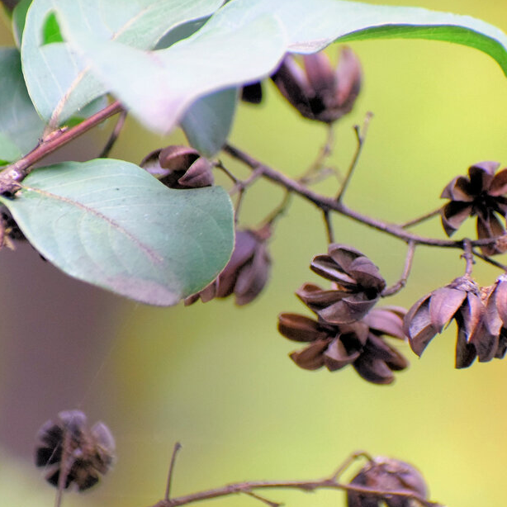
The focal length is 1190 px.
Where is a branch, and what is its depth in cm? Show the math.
Pixel: (340, 206)
Opposite edges: (223, 149), (492, 242)
Size in pixels = sqrt((492 - 223)**2 + (242 - 149)**2) = 285 px
Physical size ~ 3.9 cm
Depth = focal length * physical size / size in pixels = 1190 * 3.9 / 285 = 16.3 cm
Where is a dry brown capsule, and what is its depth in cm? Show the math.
Pixel: (348, 343)
Opposite edges: (281, 334), (408, 362)
Size in pixels = sqrt((408 - 281)**2 + (362 - 334)**2) = 130 px
Physical size ~ 1.7 cm
Depth = focal length * physical size / size in pixels = 1190 * 1.7 / 130 = 15.6 cm
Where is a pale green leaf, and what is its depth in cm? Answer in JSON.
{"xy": [125, 229], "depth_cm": 12.3}
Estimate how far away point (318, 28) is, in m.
0.127
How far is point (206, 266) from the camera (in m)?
0.124
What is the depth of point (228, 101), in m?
0.169
